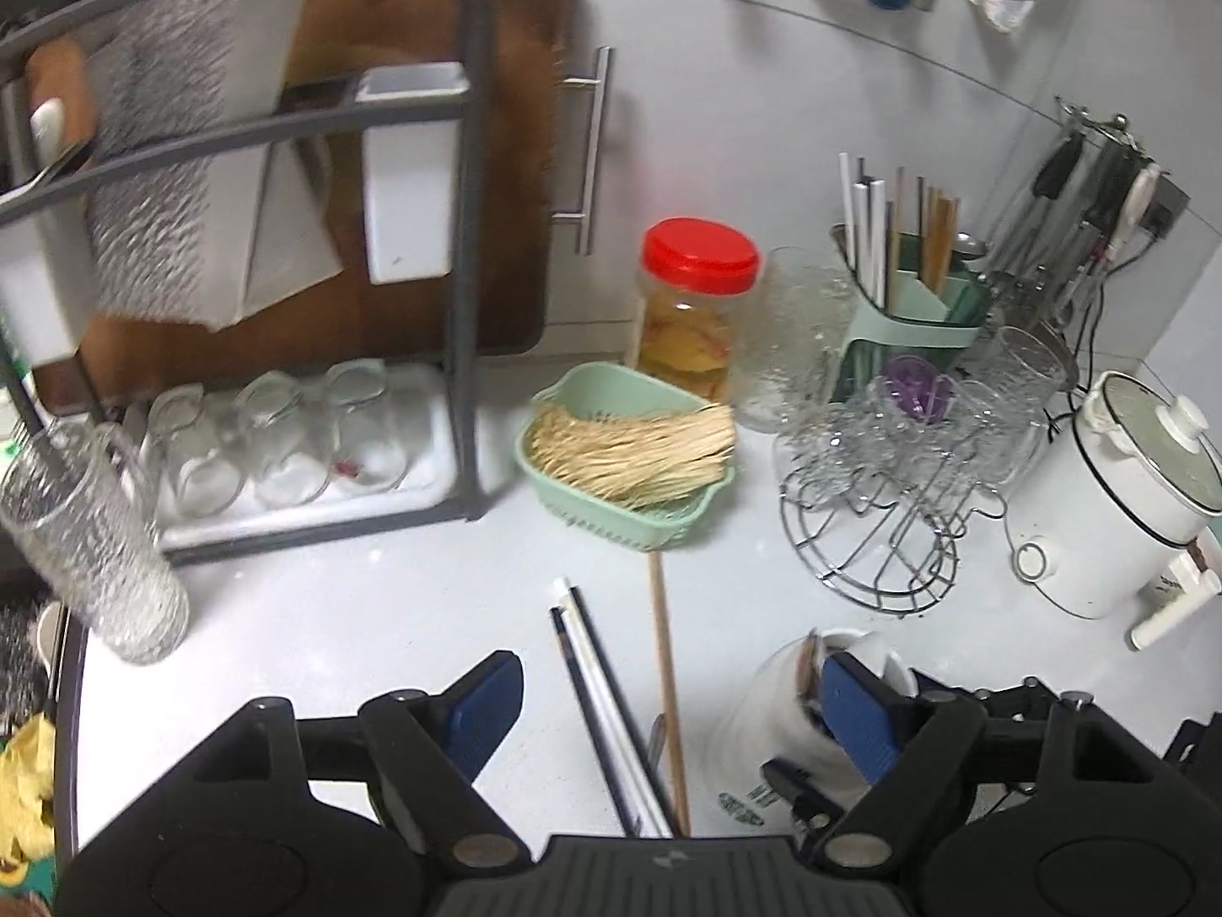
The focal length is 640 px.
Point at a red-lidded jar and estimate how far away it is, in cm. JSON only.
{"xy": [700, 266], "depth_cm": 43.4}
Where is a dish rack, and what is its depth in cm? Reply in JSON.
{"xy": [320, 106], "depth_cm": 20.2}
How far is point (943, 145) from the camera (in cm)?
49.1
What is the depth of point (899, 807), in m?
0.07
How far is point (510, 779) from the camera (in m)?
0.34
